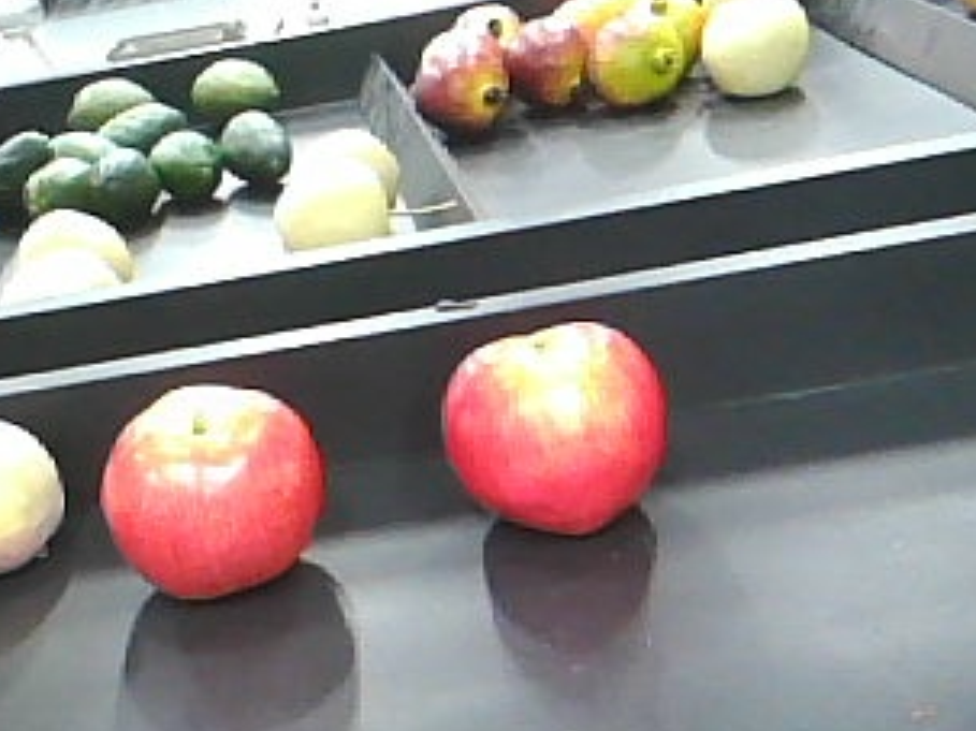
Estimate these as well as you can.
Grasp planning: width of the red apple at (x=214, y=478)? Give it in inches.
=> approximately 3.9 in
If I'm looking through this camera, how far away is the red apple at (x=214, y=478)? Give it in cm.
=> approximately 67.6 cm
